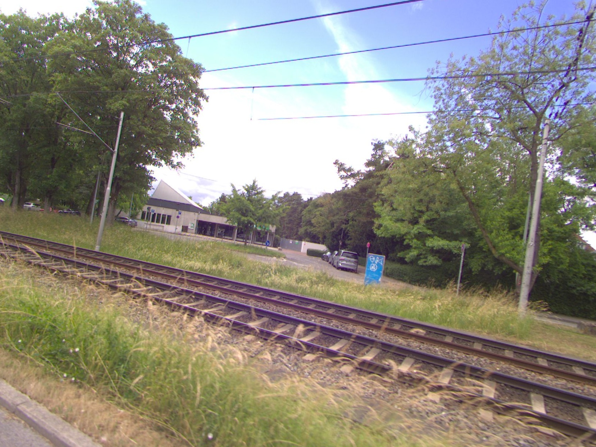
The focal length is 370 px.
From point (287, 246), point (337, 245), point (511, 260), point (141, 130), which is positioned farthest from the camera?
point (287, 246)

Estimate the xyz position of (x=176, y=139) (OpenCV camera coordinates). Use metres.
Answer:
(-8.43, -5.55, 25.13)

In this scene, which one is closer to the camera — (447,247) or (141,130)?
(141,130)

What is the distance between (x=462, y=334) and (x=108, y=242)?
21.3 metres

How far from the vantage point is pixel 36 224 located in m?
26.6

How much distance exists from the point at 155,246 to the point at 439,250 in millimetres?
22302

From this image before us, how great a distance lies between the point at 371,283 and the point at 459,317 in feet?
18.2

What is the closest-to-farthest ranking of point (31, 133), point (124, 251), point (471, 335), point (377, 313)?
point (471, 335) < point (377, 313) < point (124, 251) < point (31, 133)

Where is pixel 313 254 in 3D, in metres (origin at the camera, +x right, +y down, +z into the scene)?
(2.33, 4.57, 56.74)

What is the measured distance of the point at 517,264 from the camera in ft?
47.2

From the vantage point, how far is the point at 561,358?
867cm

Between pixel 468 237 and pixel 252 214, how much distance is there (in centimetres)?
2086

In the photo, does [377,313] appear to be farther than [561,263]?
No

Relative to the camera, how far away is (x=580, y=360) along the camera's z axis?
27.8 ft

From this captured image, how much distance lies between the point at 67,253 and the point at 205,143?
15122mm

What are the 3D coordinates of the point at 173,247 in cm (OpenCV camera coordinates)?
(-737, 139, 2123)

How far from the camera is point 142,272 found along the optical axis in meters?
13.2

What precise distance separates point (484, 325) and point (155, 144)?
2163 cm

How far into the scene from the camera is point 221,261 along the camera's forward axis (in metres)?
19.8

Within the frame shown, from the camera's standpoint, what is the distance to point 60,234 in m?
24.9

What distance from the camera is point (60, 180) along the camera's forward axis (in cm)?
2953

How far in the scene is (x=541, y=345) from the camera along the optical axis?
10.6m

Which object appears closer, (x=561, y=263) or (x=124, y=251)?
(x=124, y=251)
